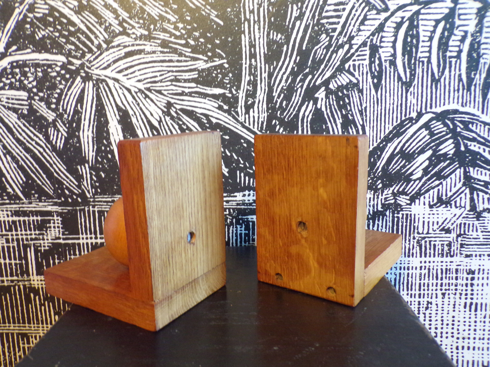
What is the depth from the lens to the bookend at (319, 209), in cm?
39.2
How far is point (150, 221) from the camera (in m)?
0.308
